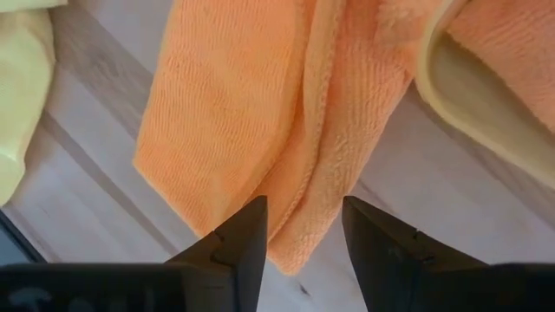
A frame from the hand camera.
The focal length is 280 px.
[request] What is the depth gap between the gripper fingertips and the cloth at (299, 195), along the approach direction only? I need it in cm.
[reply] 1.1 centimeters.
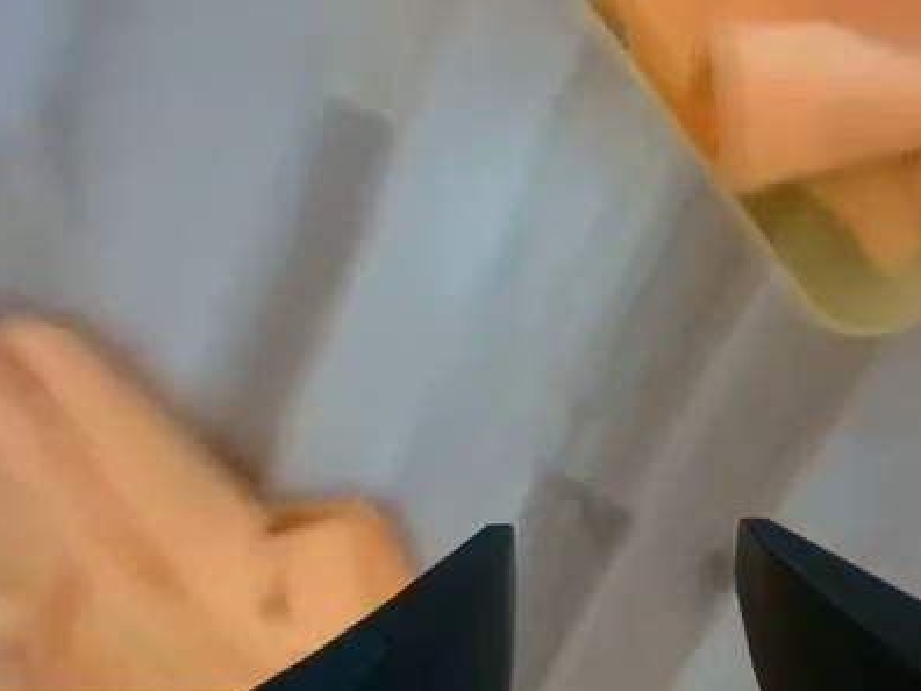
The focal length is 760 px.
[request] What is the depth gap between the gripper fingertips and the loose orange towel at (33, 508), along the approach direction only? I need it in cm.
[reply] 15.6 centimeters.
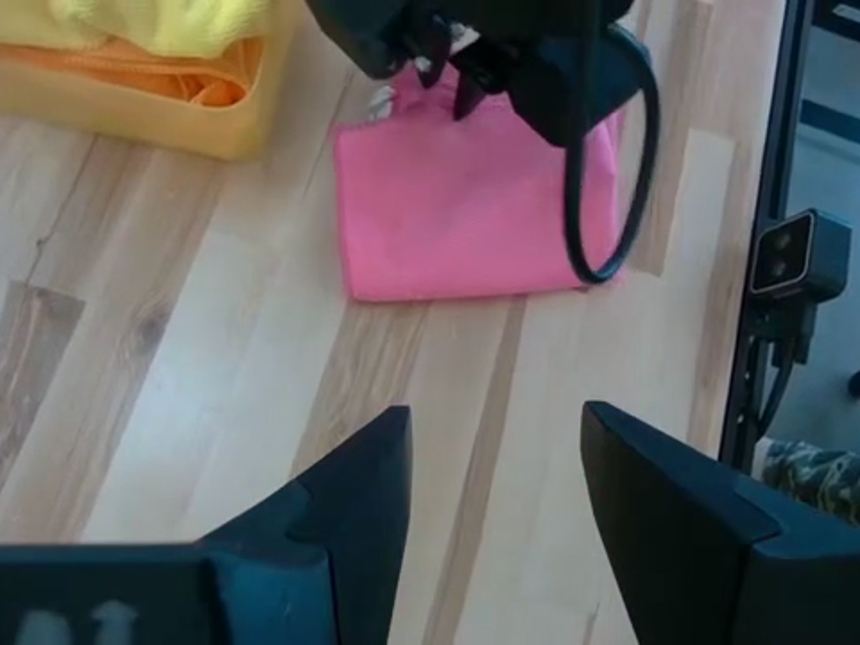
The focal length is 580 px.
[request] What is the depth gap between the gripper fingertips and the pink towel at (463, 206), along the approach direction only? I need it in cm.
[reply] 24.9 centimeters.
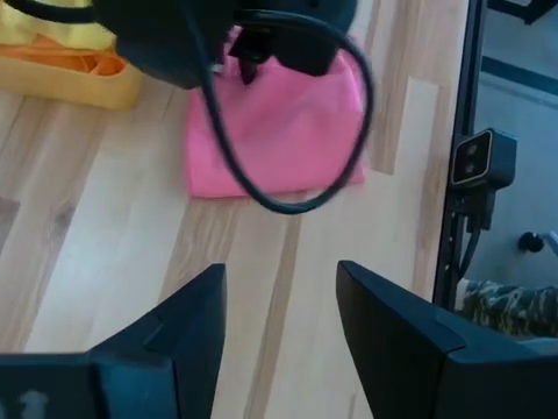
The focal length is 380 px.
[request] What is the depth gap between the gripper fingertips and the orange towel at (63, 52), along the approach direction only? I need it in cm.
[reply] 20.7 centimeters.
